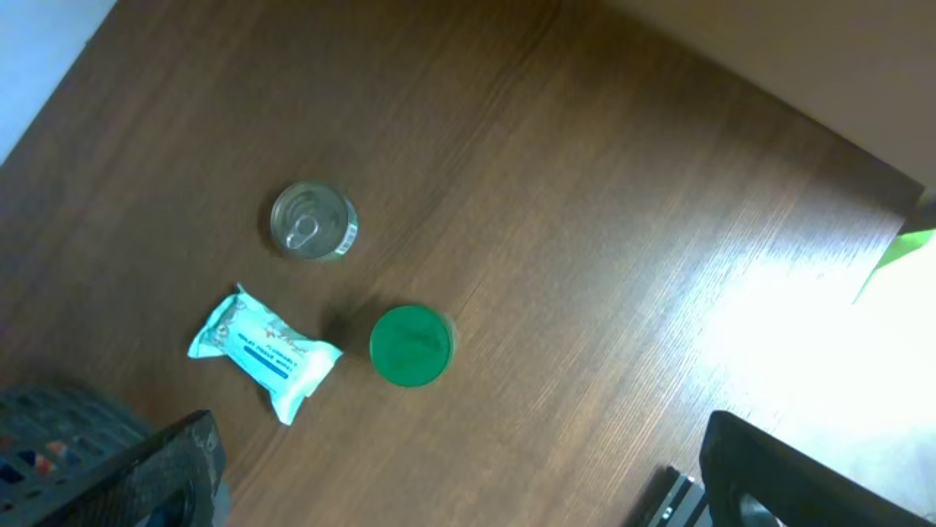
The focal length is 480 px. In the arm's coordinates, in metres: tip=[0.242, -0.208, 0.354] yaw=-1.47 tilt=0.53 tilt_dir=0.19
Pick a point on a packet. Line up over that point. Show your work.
Packet: at (287, 360)
Spot straight below the gripper: (484, 336)
Gap right in the image ≈ -0.179 m
Gap up in the image ≈ -0.023 m
Image right, in the arm's axes = (cos(yaw), sin(yaw)) = (cos(-1.47), sin(-1.47)) = (0.101, -0.995)
Image up, in the arm's axes = (-sin(yaw), cos(yaw)) = (0.995, 0.101)
Move = gap right * image right + gap up * image up = -0.179 * (0.101, -0.995) + (-0.023) * (0.995, 0.101) = (-0.041, 0.176) m
Target = tip + move = (0.242, -0.208) + (-0.041, 0.176) = (0.201, -0.032) m
Distance to move = sqrt((-0.041)^2 + 0.176^2) = 0.181 m
Already lined up (within 0.02 m)? 0.181 >= 0.02, so no
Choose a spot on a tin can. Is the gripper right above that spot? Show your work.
Tin can: at (313, 218)
Spot straight below the gripper: (484, 336)
Gap right in the image ≈ -0.161 m
Gap up in the image ≈ 0.108 m
Image right, in the arm's axes = (cos(yaw), sin(yaw)) = (cos(-1.47), sin(-1.47)) = (0.101, -0.995)
Image up, in the arm's axes = (-sin(yaw), cos(yaw)) = (0.995, 0.101)
Move = gap right * image right + gap up * image up = -0.161 * (0.101, -0.995) + 0.108 * (0.995, 0.101) = (0.091, 0.171) m
Target = tip + move = (0.242, -0.208) + (0.091, 0.171) = (0.333, -0.037) m
Distance to move = sqrt(0.091^2 + 0.171^2) = 0.194 m
Lined up (within 0.02 m)? 0.194 >= 0.02, so no
